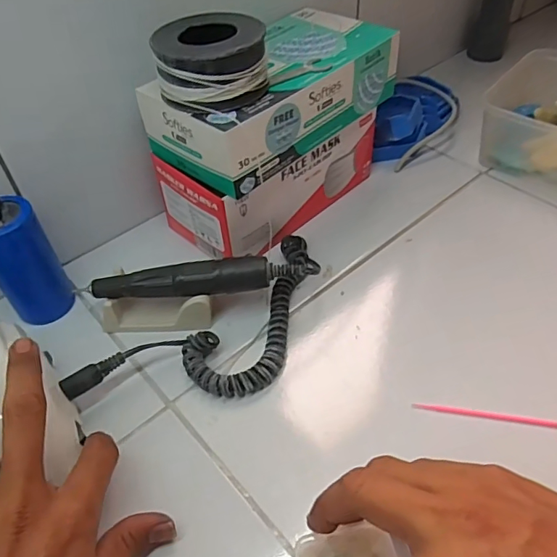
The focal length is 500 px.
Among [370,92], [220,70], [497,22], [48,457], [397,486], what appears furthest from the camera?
[497,22]

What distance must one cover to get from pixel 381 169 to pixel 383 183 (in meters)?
0.015

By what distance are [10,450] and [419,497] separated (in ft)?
0.648

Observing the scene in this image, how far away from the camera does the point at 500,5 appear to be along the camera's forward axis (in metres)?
0.641

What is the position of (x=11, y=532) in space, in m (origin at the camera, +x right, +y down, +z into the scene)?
(-0.120, 0.114, 0.225)

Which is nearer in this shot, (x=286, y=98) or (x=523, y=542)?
(x=523, y=542)

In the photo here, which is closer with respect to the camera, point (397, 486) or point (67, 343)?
point (397, 486)

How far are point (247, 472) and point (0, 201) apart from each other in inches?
23.45

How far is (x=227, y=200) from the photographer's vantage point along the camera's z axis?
1.285 feet

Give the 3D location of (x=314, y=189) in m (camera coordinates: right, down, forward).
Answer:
(0.034, -0.083, 0.466)

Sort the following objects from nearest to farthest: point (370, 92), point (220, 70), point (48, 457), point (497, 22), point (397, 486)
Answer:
point (397, 486)
point (48, 457)
point (220, 70)
point (370, 92)
point (497, 22)

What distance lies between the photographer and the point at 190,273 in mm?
391

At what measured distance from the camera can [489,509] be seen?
217 mm

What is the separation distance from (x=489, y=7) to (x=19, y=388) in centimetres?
70.3

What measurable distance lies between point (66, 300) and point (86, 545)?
0.234 meters

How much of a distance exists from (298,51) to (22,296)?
12.14 inches

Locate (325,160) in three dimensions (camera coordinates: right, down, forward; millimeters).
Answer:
(43, -108, 456)

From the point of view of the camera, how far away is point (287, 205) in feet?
1.463

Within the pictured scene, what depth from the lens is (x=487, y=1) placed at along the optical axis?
64.8 centimetres

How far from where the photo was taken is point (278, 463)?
2.730ft

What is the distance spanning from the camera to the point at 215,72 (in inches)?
13.37

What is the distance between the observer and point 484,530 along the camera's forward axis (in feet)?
0.685

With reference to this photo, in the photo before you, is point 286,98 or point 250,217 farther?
point 250,217
